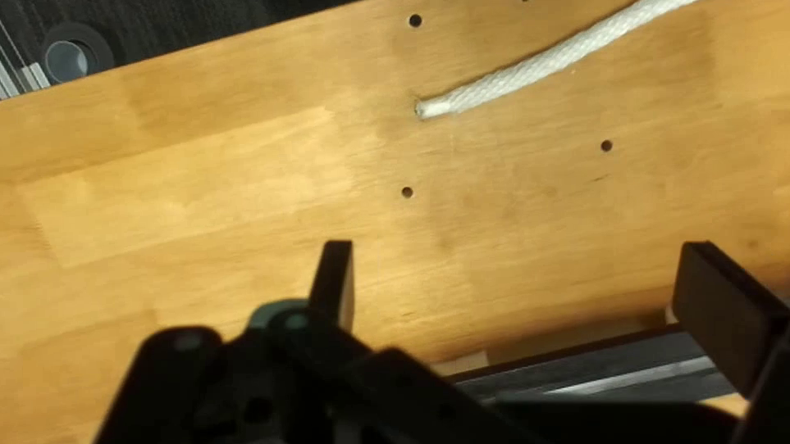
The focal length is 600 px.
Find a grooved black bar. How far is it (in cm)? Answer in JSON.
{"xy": [591, 363], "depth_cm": 46.8}
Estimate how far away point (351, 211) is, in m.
0.493
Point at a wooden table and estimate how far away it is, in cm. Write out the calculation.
Pixel: (207, 205)
Edge pixels: (367, 0), (461, 355)
Span in the image = √((461 − 367)² + (355 − 0)²) = 367 px
Physical span ≈ 30.9 cm
Depth = focal length × physical span / span in the image = 600 × 30.9 / 367 = 50.5 cm
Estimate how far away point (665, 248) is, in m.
0.495
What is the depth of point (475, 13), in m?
0.438
